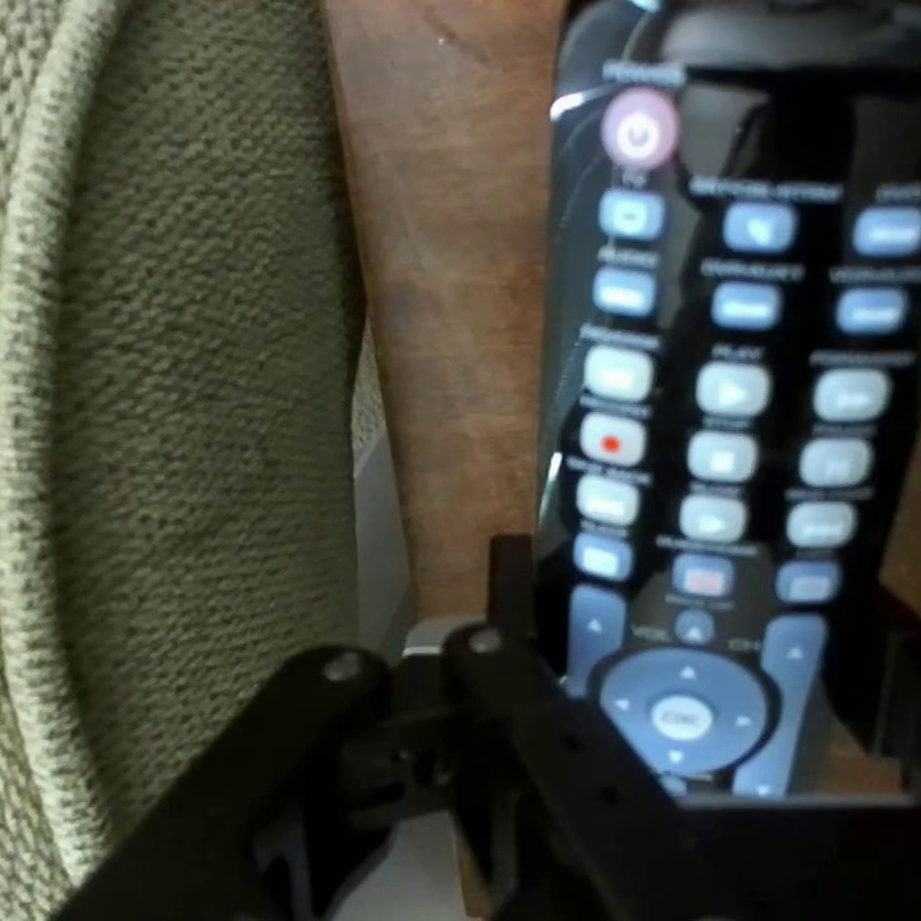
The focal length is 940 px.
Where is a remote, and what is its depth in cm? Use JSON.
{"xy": [777, 125], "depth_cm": 10.5}
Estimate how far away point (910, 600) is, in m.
0.242
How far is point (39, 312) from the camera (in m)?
0.138
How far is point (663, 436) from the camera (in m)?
0.126
